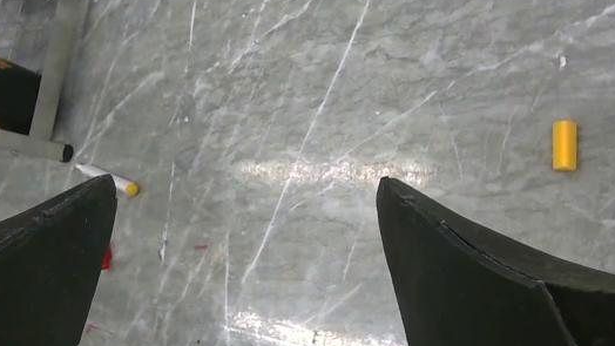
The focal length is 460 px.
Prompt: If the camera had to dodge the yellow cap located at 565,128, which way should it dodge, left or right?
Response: left

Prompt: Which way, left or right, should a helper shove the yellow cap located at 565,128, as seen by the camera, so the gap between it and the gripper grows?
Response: right

